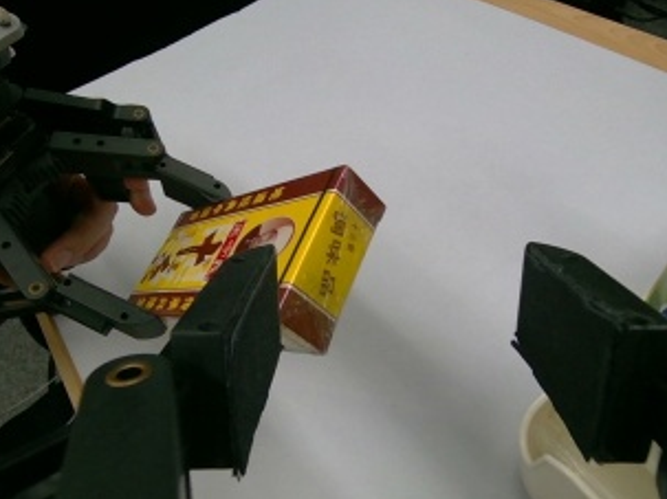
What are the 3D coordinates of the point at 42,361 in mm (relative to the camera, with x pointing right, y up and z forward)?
(-675, -261, 1148)

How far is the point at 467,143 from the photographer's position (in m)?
0.383

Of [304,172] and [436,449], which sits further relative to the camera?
[304,172]

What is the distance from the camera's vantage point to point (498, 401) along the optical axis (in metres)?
0.261

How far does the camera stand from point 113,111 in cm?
23.4

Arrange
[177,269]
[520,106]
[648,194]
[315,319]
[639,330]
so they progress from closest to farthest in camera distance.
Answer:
1. [639,330]
2. [315,319]
3. [177,269]
4. [648,194]
5. [520,106]

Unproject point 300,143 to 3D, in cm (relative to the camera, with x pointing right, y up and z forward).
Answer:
(-2.8, 9.1, 41.6)

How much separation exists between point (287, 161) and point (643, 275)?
27.7cm

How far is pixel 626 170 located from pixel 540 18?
0.762 feet

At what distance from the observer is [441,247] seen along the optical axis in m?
0.328

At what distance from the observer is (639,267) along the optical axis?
292 mm

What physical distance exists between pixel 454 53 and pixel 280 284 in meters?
0.398

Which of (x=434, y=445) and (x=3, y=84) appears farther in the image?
(x=434, y=445)

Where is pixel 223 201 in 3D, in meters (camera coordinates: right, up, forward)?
(-0.048, 0.021, 0.215)

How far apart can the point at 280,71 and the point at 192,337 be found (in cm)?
46.3

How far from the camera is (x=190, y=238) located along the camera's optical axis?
0.705 feet

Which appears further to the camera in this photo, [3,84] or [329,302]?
[3,84]

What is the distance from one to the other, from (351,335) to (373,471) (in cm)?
8.1

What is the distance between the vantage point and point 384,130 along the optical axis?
16.08 inches

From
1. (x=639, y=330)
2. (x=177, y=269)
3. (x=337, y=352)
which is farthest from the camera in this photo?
(x=337, y=352)

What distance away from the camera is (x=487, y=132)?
38.6 cm

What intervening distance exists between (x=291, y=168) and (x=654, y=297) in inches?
11.10

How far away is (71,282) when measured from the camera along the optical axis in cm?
19.6
